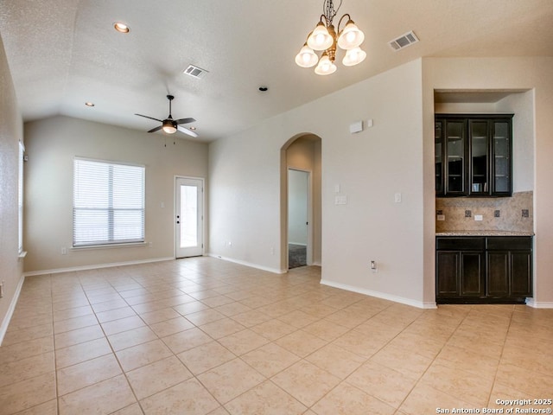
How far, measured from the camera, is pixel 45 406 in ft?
5.59

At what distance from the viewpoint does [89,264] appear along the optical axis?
18.6 ft

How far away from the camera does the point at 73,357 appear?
7.49 ft

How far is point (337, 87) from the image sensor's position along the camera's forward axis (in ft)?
13.8

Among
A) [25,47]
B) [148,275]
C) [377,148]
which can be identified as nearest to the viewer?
[25,47]

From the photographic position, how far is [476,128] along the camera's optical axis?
3.81 meters

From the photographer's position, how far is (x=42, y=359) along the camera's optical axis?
2.25m

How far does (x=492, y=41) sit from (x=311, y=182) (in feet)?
13.1

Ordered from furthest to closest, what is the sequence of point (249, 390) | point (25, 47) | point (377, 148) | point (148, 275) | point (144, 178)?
point (144, 178), point (148, 275), point (377, 148), point (25, 47), point (249, 390)

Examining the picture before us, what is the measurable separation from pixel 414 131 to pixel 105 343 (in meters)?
4.30

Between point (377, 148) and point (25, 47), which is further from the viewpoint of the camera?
point (377, 148)

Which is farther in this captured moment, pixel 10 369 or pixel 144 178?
pixel 144 178

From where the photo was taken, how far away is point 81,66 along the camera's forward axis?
11.5 feet

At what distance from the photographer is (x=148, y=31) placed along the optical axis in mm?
2805

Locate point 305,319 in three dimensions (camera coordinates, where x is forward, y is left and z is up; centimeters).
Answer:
(308, -34, -132)

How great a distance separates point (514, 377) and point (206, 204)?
6918 mm

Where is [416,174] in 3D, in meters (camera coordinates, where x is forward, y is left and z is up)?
(3.48, -1.86, 0.44)

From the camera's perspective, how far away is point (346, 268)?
13.9ft

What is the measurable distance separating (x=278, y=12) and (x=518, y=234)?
158 inches

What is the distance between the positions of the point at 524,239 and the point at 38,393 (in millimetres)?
5317

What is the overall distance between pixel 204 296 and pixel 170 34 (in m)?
3.38

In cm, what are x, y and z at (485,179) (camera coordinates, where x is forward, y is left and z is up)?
(379, -303, 41)

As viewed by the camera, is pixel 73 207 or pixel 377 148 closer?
pixel 377 148
